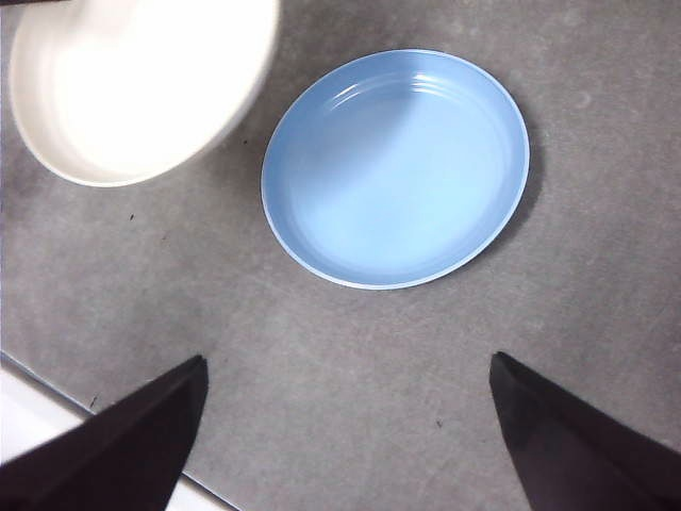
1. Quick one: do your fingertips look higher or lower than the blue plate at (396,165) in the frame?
lower
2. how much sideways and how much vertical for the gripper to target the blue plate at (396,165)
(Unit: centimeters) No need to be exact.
right: 4 centimetres / up: 0 centimetres
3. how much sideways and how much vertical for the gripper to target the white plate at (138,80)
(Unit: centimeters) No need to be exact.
left: 15 centimetres / up: 6 centimetres
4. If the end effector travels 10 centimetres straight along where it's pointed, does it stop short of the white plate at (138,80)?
yes
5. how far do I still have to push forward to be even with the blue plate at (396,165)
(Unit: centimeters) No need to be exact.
~27 centimetres
